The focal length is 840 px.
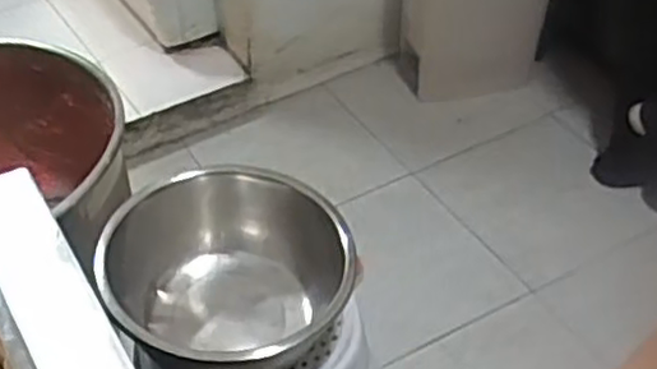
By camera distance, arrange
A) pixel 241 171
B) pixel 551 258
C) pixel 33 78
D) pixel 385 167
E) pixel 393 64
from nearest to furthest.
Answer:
pixel 241 171, pixel 33 78, pixel 551 258, pixel 385 167, pixel 393 64

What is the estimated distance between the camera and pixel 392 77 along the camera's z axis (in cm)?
226.7

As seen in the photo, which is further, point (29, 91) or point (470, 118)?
point (470, 118)

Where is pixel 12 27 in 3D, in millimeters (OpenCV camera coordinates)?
(-968, -482, 2523)

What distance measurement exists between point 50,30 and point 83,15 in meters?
0.15

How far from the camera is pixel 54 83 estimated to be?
133.5 cm

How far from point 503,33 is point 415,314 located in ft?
2.47

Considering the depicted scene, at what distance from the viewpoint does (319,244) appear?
109.6cm

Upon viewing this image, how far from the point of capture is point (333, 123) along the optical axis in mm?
2108

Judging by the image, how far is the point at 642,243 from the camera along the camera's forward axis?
1785mm

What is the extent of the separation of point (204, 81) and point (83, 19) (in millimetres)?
521

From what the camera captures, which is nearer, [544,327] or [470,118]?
[544,327]

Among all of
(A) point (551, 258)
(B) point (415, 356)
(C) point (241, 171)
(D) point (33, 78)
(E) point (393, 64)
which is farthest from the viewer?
(E) point (393, 64)

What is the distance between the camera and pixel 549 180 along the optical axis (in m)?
1.95

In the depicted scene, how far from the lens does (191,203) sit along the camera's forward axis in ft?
3.51

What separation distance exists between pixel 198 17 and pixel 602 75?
983mm

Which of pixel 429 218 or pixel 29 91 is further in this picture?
pixel 429 218

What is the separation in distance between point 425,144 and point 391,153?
0.09m

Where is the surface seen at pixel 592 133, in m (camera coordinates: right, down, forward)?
(0.609, -0.117, 2.032)

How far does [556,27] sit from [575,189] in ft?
1.21

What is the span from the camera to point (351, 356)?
1007mm

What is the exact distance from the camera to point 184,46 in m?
2.17

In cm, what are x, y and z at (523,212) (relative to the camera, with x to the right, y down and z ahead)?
(42.3, 6.2, 189.1)
